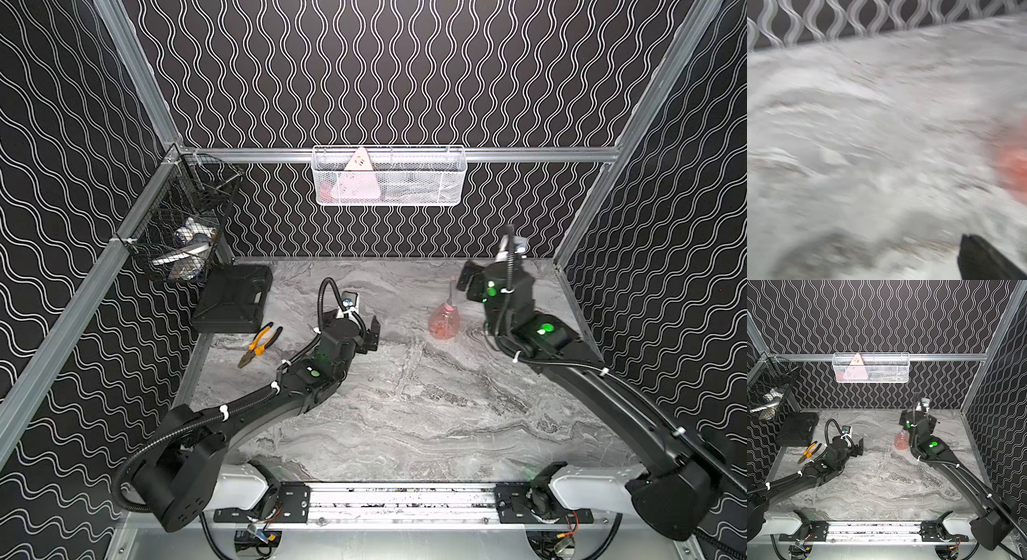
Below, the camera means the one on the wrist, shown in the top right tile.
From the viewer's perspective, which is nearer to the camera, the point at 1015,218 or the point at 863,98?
the point at 1015,218

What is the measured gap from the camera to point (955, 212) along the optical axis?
0.33 meters

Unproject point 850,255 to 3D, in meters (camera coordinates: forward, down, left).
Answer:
(0.286, 0.104, 0.039)

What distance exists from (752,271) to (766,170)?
10.2 centimetres

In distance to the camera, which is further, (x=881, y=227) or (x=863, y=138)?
(x=863, y=138)

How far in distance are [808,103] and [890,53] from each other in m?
0.17

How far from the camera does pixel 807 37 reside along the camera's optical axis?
47.0cm

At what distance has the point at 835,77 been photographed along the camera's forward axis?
423 mm

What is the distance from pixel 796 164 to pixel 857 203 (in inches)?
3.37

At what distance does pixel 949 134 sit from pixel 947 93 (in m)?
0.07

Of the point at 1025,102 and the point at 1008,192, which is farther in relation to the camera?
the point at 1025,102

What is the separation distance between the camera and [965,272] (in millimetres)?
109

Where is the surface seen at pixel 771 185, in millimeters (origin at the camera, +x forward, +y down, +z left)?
(311, 49, 135)

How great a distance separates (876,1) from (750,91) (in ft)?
0.84

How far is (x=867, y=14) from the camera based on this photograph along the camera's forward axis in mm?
471

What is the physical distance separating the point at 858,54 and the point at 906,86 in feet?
0.34

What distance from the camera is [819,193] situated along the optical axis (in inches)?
12.37

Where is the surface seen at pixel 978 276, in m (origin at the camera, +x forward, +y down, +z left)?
(0.100, 0.039, -0.027)

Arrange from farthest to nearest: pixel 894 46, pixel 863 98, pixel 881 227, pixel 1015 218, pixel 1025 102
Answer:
pixel 894 46 > pixel 1025 102 > pixel 863 98 > pixel 1015 218 > pixel 881 227

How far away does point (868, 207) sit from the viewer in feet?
1.03

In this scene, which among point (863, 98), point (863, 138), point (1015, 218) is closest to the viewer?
point (1015, 218)

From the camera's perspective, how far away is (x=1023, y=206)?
0.34 m

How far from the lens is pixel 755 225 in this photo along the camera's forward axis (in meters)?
0.28
